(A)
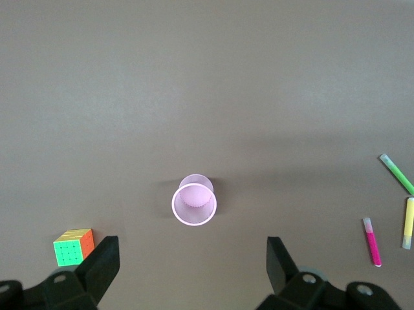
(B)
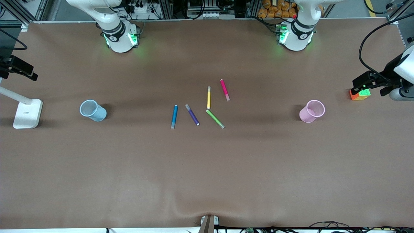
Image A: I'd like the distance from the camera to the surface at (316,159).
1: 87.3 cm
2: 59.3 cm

2

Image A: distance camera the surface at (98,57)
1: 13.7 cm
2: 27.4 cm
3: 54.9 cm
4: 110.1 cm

3

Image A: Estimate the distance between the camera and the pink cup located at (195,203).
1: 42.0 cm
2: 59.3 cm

2

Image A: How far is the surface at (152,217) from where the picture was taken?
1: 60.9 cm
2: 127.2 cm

1

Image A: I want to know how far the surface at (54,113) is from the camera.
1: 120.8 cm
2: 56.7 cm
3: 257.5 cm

2

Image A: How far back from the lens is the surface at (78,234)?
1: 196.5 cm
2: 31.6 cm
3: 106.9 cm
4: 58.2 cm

4

